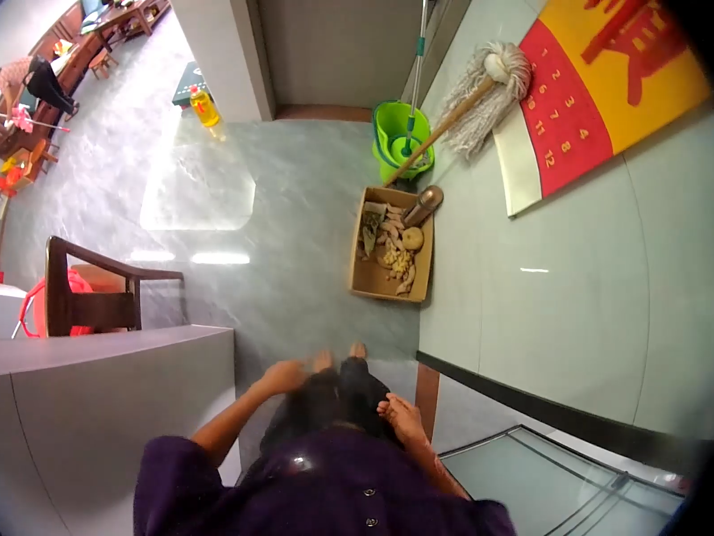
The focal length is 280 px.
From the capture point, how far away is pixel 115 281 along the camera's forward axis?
740mm

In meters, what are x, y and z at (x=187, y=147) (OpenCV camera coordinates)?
(-1.024, -0.754, 1.341)

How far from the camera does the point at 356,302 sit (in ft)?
4.30

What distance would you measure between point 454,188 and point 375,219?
1.399 feet

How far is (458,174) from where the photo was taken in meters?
1.02

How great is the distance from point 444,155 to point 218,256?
1178 mm

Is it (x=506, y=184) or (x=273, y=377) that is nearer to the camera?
(x=273, y=377)

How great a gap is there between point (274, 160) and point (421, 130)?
81.5 centimetres

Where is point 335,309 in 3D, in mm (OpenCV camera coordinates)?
(-100, 196, 1291)

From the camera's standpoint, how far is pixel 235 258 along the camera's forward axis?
1.26 metres

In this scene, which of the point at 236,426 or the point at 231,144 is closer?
the point at 236,426

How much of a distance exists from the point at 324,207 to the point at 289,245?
0.26 m

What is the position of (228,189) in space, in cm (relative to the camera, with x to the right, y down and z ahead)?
(-69.9, -43.6, 134.6)

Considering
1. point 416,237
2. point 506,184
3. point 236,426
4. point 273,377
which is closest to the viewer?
point 236,426

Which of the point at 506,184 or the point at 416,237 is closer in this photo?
the point at 506,184

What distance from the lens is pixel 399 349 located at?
1314mm

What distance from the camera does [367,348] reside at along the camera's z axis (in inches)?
50.68

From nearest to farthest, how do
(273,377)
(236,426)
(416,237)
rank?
1. (236,426)
2. (273,377)
3. (416,237)

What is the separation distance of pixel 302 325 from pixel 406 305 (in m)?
0.52

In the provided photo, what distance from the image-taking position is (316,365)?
119.6cm

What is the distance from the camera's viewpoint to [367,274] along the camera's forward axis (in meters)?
1.32

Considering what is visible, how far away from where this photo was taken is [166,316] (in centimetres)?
117.9

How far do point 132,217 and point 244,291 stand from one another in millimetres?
895
